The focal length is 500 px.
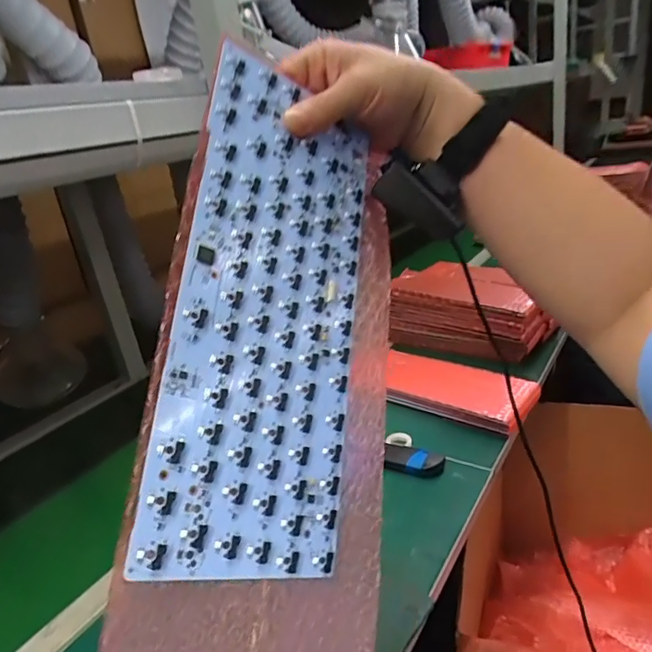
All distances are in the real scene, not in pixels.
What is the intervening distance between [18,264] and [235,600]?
87.0 centimetres

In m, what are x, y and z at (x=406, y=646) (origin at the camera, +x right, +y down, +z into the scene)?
(0.074, 0.295, 0.464)

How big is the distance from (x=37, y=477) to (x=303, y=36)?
1.25 metres

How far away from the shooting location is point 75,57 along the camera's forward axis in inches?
32.29

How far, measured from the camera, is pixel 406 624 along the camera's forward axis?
19.21 inches

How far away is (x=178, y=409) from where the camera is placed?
25.6 centimetres

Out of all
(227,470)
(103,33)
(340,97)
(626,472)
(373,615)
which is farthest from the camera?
(103,33)

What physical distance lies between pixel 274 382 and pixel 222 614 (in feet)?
0.40

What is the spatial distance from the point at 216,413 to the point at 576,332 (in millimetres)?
286

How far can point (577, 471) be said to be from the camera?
3.539 feet

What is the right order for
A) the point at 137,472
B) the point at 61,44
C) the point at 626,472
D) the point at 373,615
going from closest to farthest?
the point at 137,472, the point at 373,615, the point at 61,44, the point at 626,472

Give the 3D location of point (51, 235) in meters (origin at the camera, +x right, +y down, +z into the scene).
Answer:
(-0.507, -0.166, 0.929)

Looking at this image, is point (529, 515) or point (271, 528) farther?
point (529, 515)

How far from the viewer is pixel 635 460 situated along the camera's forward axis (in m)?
1.05

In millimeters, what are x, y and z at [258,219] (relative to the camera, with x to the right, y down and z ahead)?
(-41, -65, 307)

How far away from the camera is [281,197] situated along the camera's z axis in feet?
1.05

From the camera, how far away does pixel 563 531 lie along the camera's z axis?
1.11 metres

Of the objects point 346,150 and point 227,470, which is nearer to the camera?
point 227,470

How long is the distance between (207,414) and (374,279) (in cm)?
15.5

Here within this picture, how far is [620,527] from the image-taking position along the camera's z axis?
110.0 centimetres

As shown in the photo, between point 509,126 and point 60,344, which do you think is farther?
point 60,344

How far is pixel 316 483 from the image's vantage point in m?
0.30

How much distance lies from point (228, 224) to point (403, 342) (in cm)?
77.6
